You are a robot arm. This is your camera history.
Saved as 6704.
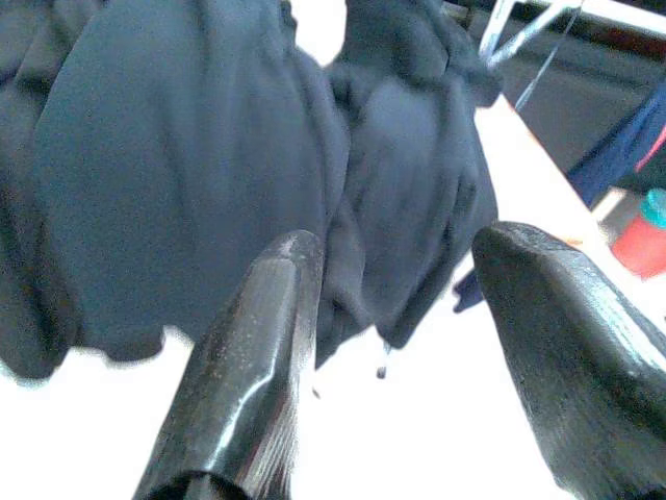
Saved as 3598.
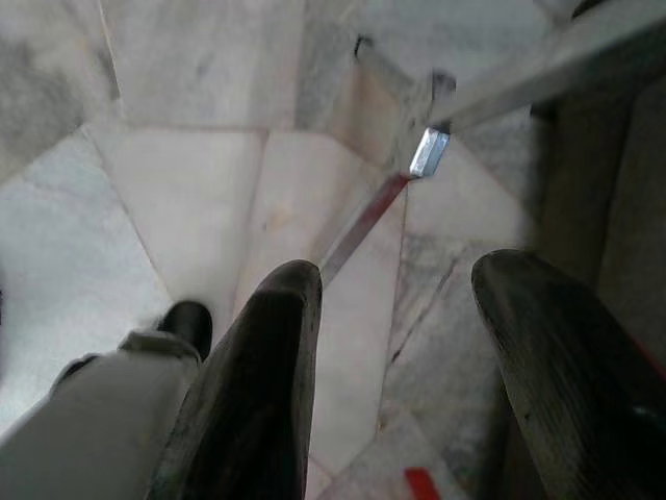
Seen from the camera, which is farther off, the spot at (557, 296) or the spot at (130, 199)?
The spot at (130, 199)

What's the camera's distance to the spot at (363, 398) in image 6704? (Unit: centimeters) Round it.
Roughly 95cm

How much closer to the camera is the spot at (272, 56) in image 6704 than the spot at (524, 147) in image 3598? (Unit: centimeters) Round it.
51cm

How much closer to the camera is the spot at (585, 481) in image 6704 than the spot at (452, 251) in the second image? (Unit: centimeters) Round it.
64cm

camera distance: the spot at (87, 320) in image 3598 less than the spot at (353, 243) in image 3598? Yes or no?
No

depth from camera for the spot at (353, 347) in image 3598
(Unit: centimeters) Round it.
Roughly 67cm

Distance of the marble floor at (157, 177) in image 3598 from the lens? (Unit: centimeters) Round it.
Roughly 59cm

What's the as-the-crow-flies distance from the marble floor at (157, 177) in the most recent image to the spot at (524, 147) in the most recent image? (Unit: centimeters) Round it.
Roughly 59cm

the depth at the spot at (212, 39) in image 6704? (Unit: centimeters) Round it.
Roughly 20cm

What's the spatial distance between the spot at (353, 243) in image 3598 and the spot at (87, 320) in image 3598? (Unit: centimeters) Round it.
Roughly 39cm

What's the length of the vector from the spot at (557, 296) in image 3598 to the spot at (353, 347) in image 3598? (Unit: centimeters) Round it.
Roughly 62cm

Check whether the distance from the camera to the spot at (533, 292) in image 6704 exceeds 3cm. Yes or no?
Yes

